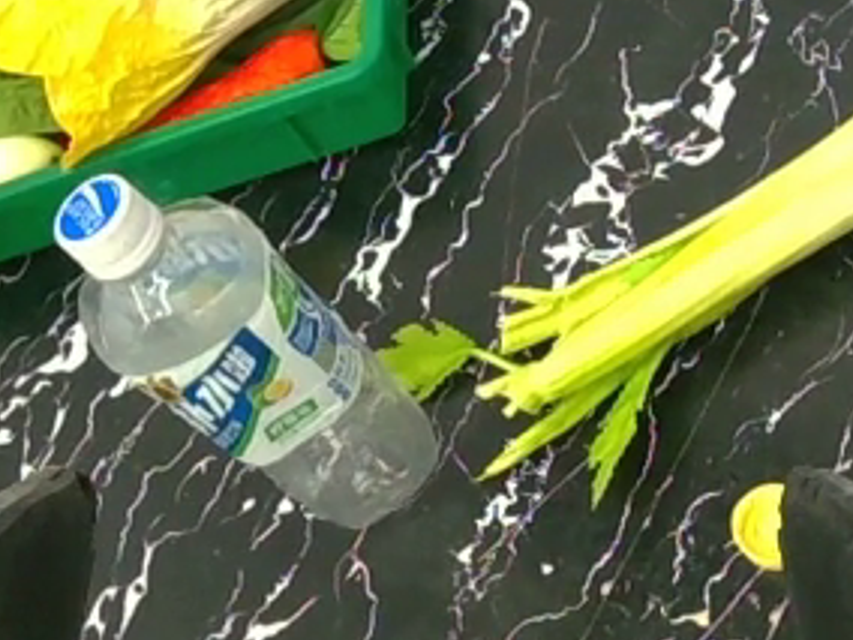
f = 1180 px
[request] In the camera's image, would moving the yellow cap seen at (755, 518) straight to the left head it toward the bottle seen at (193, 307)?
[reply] Yes.
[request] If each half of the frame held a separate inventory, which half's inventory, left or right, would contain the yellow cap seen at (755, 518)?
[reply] Right.
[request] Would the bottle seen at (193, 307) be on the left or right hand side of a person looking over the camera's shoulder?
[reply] Left.
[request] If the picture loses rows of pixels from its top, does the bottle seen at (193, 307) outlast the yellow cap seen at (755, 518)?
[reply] No.
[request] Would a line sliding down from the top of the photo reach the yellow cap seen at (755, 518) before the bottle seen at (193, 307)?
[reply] No.
